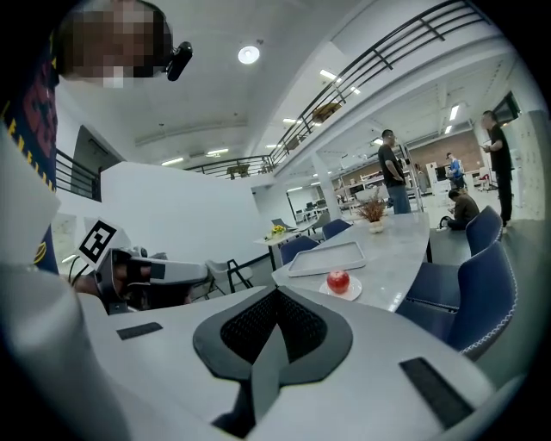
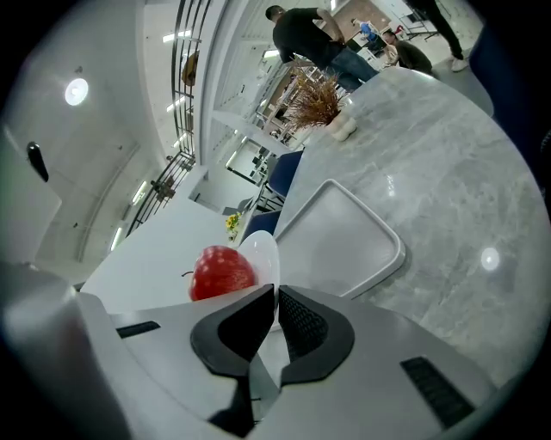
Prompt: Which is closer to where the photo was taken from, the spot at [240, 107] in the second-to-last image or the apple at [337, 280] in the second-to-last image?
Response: The apple at [337, 280] in the second-to-last image

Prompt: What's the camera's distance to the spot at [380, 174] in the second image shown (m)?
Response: About 0.21 metres

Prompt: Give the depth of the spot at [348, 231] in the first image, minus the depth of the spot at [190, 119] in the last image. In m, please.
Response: -1.64 metres

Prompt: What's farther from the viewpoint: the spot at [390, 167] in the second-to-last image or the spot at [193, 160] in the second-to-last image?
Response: The spot at [193, 160] in the second-to-last image

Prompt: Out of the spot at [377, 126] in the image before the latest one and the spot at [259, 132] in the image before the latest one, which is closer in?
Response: The spot at [377, 126] in the image before the latest one

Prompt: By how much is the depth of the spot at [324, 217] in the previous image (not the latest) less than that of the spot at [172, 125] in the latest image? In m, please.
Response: 1.34 metres

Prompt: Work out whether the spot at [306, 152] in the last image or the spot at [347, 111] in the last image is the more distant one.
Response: The spot at [306, 152] in the last image

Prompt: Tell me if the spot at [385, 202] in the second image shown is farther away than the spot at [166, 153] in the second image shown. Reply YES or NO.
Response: NO

